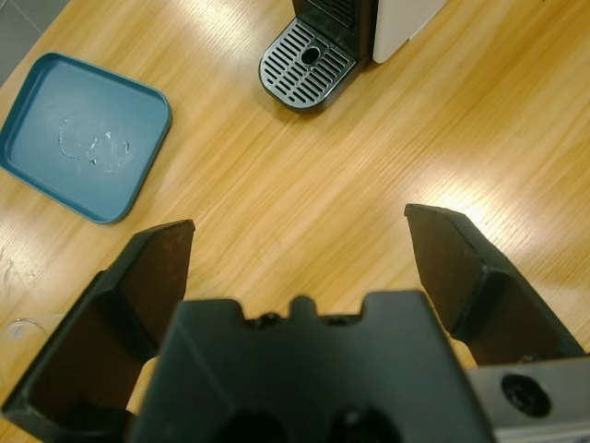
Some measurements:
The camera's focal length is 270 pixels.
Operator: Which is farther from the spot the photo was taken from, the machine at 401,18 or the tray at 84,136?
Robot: The tray
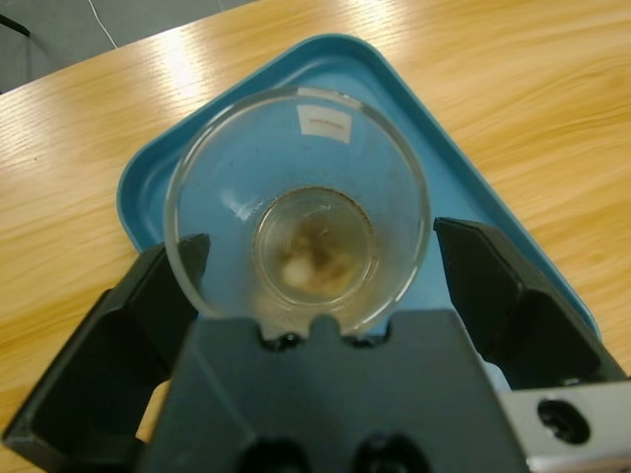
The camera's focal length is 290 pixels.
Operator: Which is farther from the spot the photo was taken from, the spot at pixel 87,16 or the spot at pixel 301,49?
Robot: The spot at pixel 87,16
